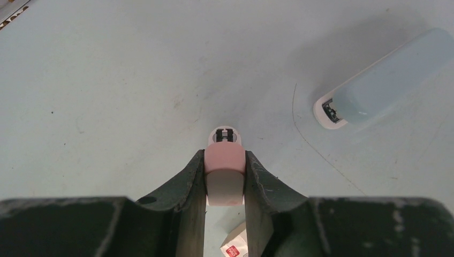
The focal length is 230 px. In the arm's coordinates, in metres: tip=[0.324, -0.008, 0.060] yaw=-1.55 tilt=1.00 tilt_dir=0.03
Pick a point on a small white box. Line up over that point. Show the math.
Small white box: at (234, 247)
Spot straight below the gripper: (225, 156)
Gap right in the image ≈ 0.006 m
Gap up in the image ≈ -0.070 m
Image right, in the arm's axes = (cos(yaw), sin(yaw)) = (cos(-1.55), sin(-1.55)) = (0.021, -1.000)
Image up, in the arm's axes = (-sin(yaw), cos(yaw)) = (1.000, 0.021)
Move = gap right · image right + gap up · image up = 0.006 · (0.021, -1.000) + (-0.070) · (1.000, 0.021) = (-0.070, -0.007) m
Target = tip + move = (0.324, -0.008) + (-0.070, -0.007) = (0.254, -0.015) m
Distance to move = √((-0.070)² + (-0.007)²) = 0.070 m
Lined up to begin with (within 0.02 m)? 0.070 ≥ 0.02, so no
